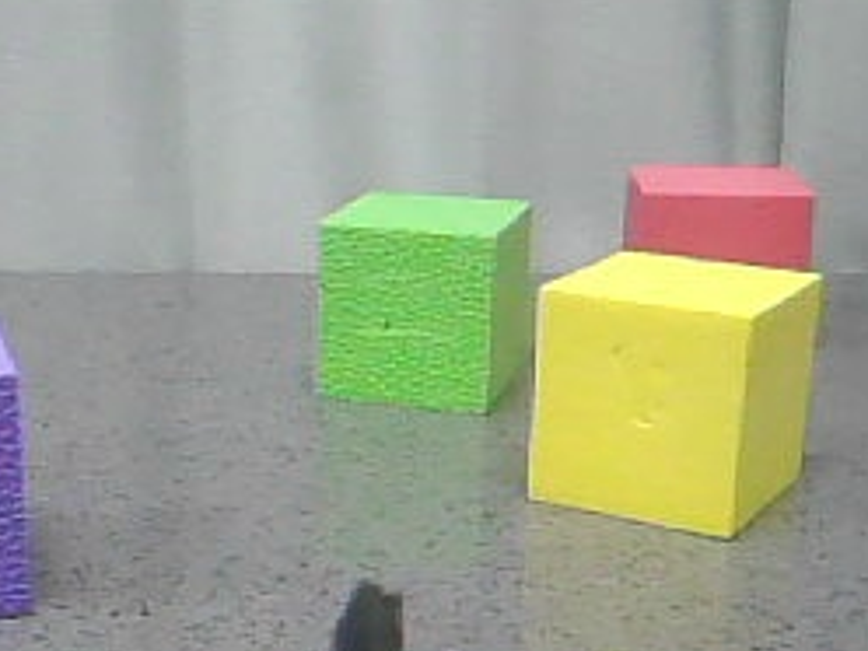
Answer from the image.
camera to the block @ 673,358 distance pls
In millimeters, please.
around 449 millimeters
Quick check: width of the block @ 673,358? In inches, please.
around 3.0 inches
